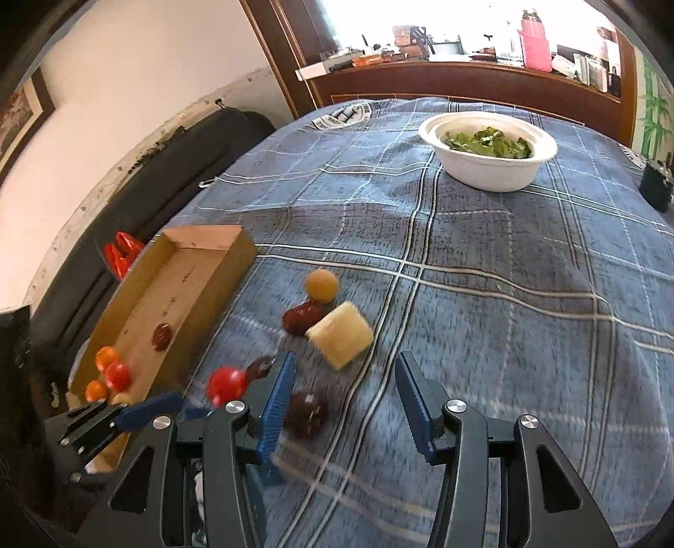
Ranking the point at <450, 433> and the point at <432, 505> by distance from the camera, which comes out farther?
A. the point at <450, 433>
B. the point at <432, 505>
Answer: B.
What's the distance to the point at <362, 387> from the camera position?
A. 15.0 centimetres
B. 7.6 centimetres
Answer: A.
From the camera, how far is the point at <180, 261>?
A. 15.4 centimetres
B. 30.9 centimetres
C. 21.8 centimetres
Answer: B.
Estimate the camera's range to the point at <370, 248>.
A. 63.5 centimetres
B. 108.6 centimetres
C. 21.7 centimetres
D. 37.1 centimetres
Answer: C.
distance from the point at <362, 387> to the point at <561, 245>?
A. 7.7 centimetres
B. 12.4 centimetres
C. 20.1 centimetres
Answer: C.
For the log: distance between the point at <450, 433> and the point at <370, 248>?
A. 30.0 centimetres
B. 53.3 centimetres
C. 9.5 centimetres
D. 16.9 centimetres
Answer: D.
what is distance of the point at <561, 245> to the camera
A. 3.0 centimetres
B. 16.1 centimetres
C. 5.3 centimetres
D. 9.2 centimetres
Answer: B.
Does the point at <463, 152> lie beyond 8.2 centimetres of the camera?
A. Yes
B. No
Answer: A.
